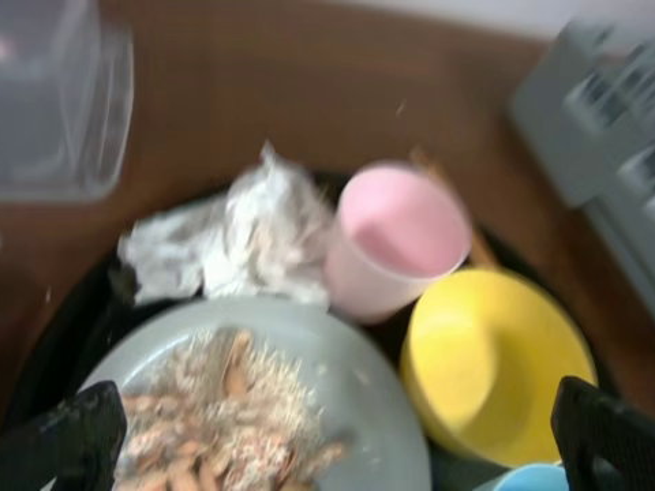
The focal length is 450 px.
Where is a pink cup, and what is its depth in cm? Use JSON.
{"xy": [400, 246], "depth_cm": 30.3}
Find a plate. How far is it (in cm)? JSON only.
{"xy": [348, 375], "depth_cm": 27.1}
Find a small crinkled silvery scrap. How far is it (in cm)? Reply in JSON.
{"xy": [236, 244], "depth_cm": 26.2}
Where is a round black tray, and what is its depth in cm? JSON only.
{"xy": [97, 318], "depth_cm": 25.3}
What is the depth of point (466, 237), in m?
0.252
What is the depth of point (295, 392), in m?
0.257
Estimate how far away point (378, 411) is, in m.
0.261
